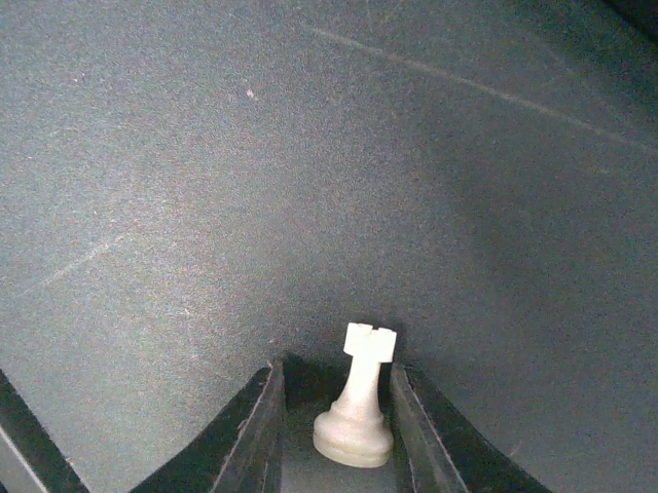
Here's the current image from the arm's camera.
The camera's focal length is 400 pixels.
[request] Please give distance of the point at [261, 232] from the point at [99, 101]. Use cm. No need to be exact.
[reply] 5 centimeters
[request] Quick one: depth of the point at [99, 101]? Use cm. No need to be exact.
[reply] Estimated at 9 centimeters.
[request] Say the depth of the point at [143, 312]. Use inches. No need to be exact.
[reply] That's 4 inches.
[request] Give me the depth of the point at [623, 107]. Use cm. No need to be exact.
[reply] About 9 centimeters from the camera.
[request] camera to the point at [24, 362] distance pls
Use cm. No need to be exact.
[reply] 10 centimeters, roughly.
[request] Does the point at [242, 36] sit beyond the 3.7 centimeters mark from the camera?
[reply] Yes
